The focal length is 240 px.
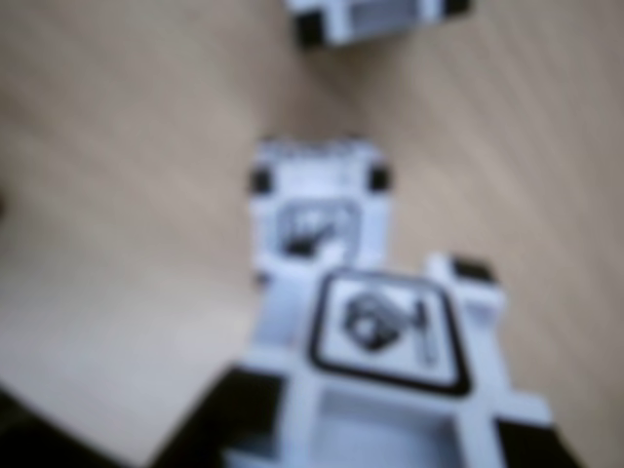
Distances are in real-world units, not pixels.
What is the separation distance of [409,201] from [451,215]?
0.032m

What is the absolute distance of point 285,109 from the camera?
0.135 meters

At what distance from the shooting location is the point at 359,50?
0.124 m

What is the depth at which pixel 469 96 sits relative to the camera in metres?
0.133

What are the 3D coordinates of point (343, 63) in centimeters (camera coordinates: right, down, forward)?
(2.0, -9.0, 12.7)

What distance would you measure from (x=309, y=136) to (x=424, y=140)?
0.224 ft

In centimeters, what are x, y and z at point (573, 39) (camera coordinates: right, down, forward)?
(14.3, -10.3, 12.1)

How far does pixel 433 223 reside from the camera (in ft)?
0.539

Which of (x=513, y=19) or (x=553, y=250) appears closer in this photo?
(x=513, y=19)

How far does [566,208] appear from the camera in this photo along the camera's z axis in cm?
16.0

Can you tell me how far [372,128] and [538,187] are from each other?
0.117 m

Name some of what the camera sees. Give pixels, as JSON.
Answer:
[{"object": "held cube", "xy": [390, 370]}]

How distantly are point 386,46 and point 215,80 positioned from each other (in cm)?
9.2

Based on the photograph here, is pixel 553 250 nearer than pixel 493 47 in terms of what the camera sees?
No

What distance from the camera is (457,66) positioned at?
0.417 ft

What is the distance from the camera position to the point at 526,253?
0.174 m

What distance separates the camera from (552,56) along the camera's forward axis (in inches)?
4.91
